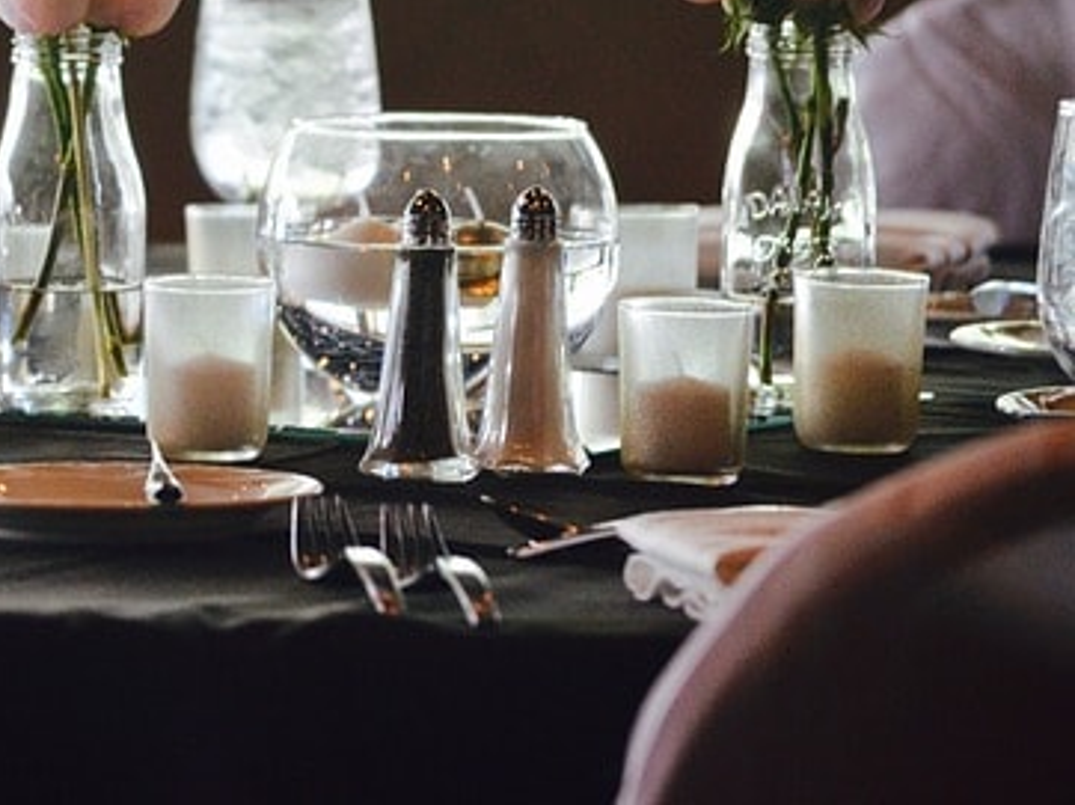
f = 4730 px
Tell me the width of the clear glass vase at x=794, y=179 in the real world. Use a full sentence.
Answer:
The clear glass vase at x=794, y=179 has a width of 7 centimetres.
What's the depth of the clear glass vase at x=794, y=179 in this frame? Use a full sentence.
Answer:
From where the picture was taken, the clear glass vase at x=794, y=179 is about 210 centimetres away.
Can u tell how long the clear glass vase at x=794, y=179 is
Use a full sentence.
Answer:
The object referred to as the clear glass vase at x=794, y=179 is roughly 17 centimetres long.
